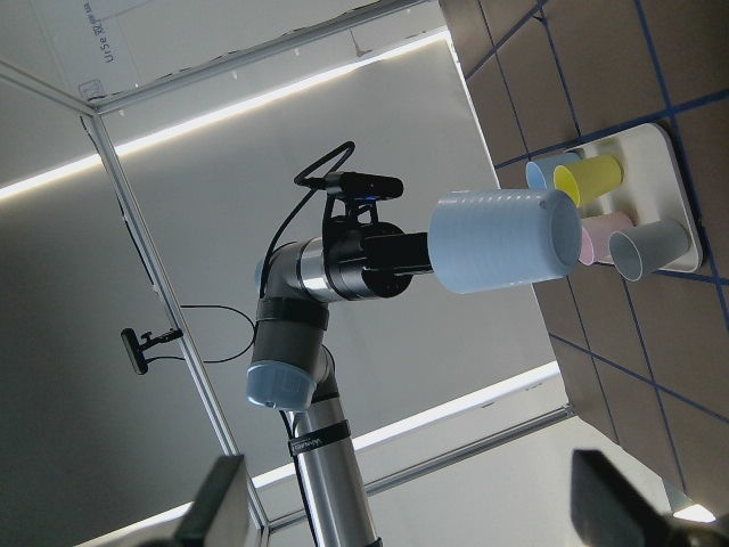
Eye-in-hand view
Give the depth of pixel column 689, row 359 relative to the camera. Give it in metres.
0.847

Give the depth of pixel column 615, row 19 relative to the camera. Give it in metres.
0.727

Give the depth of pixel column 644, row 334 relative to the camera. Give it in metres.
0.957

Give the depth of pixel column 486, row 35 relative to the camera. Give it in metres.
1.150

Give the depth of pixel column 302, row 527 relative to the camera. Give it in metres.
1.430

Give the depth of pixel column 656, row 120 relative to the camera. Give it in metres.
0.720

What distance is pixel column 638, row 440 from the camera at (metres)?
1.135

